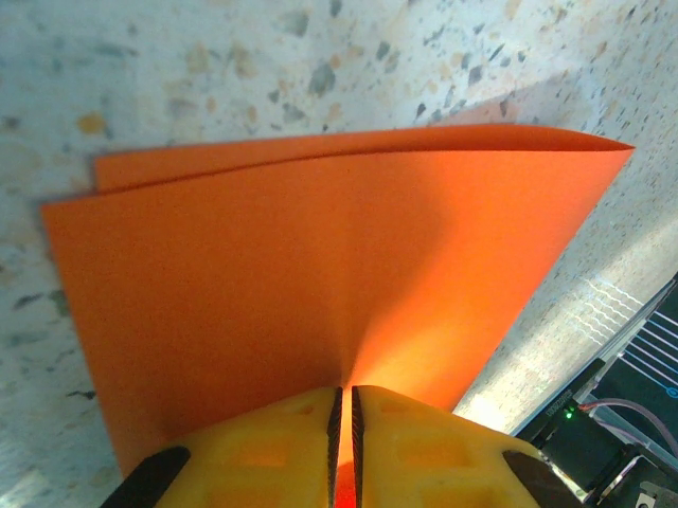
In which direction and by how much should the end effector translate sideways to align with the orange paper near x=375, y=258?
Answer: right: 5 mm
How much do I need to move up or down, in my own frame, to center the gripper on the orange paper near x=375, y=258?
Answer: up: 40 mm
Looking at this photo, what's the depth of the orange paper near x=375, y=258?
Answer: 70 mm
